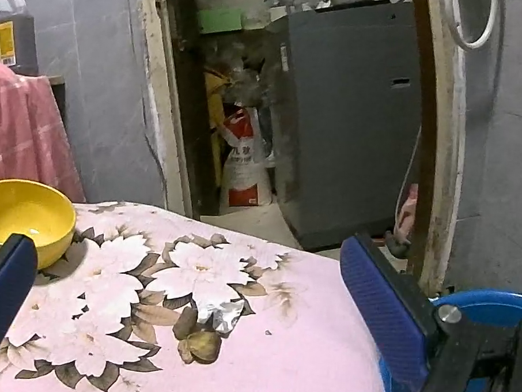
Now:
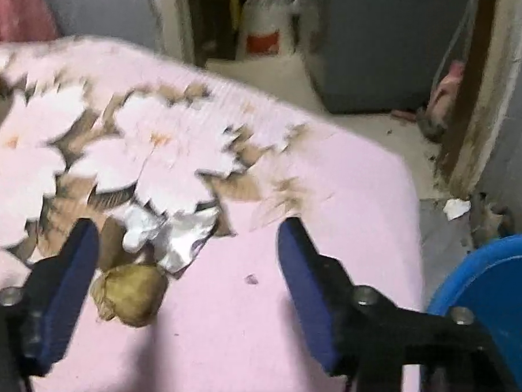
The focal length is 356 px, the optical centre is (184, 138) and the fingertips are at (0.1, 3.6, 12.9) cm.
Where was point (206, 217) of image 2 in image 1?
[238, 305]
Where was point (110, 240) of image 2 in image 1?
[187, 319]
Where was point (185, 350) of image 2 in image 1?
[238, 369]
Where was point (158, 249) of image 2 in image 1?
[215, 322]
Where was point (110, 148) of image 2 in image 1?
[171, 274]
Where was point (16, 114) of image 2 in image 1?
[93, 254]
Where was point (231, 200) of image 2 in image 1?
[250, 296]
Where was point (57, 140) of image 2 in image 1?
[132, 271]
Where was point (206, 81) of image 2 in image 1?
[222, 233]
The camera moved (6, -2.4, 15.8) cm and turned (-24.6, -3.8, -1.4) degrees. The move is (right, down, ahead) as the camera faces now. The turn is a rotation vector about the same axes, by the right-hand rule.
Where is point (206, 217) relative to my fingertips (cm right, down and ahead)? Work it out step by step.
Match in image 1: (238, 305)
Lens distortion: too large to triangulate
Estimated depth ≈ 19.4 cm
Right of the camera = (x − centre x) × depth ÷ focal length = (206 − 184) × 19.4 ÷ 356 = 1.2 cm
Down from the camera = (y − centre y) × depth ÷ focal length = (217 − 138) × 19.4 ÷ 356 = 4.3 cm
Offset = (right, down, depth) − fingertips = (1.2, 4.3, 19.4) − (0.1, 3.6, 12.9) = (1.1, 0.7, 6.5) cm
Between the fingers? no
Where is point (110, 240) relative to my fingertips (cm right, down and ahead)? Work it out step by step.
Match in image 1: (187, 319)
Lens distortion: noticeable, but triangulation still works here
With the camera's turn undone = (187, 319) rotated by (24.6, 3.8, 1.4) degrees = (207, 153)
Disparity in x = 207 − 110 = 97 px
Pixels from centre = 207 − 184 = 23 px
Depth = (focal length × move right − pixels from centre × move ahead) ÷ disparity = (356 × 6 − 23 × 15.8) ÷ 97 = (2136 − 363.4) ÷ 97 = 1772.6 ÷ 97 = 18.3 cm
Right of the camera ≈ -4.0 cm
Down from the camera ≈ 5.5 cm
Offset = (right, down, depth) − fingertips = (-4.0, 5.5, 18.3) − (0.1, 3.6, 12.9) = (-4.1, 1.9, 5.4) cm
Between the fingers? no
